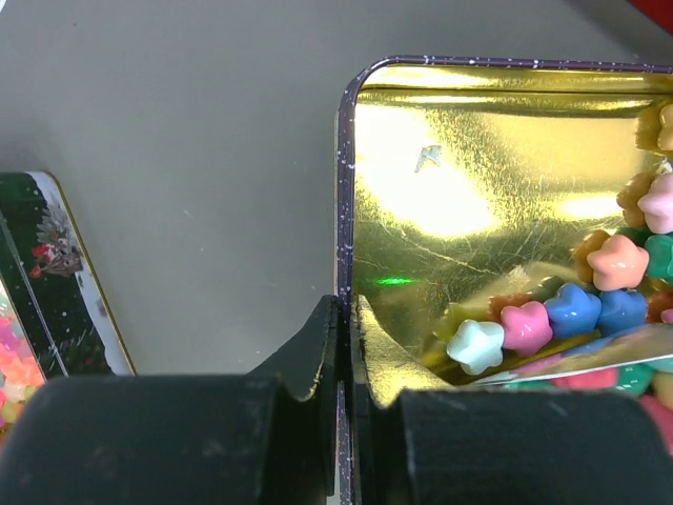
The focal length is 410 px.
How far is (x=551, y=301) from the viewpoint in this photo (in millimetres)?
192

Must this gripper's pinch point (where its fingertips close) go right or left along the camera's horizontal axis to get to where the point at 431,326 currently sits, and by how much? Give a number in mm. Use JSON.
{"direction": "right", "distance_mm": 42}

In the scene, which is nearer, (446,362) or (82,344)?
(446,362)

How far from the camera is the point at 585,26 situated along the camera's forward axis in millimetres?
182

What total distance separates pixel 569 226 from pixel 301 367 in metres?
0.16

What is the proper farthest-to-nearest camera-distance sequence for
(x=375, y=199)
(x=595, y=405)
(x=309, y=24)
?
(x=309, y=24), (x=375, y=199), (x=595, y=405)

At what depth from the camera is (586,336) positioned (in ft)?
0.62

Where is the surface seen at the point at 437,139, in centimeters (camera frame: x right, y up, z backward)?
(4.1, 4.9, -17.6)

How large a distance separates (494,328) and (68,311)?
9.70 inches

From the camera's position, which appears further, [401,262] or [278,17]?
[278,17]

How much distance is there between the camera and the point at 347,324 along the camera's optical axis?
0.12m

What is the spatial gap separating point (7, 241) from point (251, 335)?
0.477 feet

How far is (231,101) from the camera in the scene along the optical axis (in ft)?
0.75

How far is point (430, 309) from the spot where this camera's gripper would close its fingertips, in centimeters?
6.1

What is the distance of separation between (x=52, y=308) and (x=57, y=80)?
0.14m

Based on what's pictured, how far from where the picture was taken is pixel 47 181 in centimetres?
26.0

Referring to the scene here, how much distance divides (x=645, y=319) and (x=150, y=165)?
0.27 metres

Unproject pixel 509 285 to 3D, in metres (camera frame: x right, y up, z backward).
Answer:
(0.080, -0.015, -0.195)

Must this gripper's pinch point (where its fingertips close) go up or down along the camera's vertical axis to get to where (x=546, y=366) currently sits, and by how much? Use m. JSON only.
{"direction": "down", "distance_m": 0.032}

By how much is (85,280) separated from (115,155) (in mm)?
84

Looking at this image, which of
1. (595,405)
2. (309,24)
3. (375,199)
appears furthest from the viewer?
(309,24)

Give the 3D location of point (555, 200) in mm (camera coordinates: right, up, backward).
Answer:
(98, 24, -186)

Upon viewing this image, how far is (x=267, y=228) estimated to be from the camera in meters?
0.24

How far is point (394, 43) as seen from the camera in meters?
0.20

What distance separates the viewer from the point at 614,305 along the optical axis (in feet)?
0.61

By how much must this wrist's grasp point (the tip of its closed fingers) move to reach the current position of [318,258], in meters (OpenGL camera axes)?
(-0.014, 0.016, -0.086)

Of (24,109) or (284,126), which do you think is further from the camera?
(24,109)
